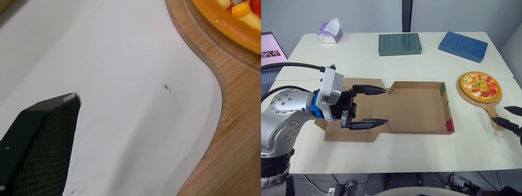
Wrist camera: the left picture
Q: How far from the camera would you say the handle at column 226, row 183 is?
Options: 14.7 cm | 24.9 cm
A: 14.7 cm
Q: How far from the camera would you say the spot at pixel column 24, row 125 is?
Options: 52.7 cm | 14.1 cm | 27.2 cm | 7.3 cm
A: 7.3 cm
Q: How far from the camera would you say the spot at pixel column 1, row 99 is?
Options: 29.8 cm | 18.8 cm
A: 18.8 cm
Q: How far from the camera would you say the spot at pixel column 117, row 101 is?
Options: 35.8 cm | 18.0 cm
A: 18.0 cm
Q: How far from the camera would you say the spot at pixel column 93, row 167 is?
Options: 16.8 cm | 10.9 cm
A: 16.8 cm
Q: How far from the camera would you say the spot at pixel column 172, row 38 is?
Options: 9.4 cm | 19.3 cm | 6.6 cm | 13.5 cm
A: 19.3 cm
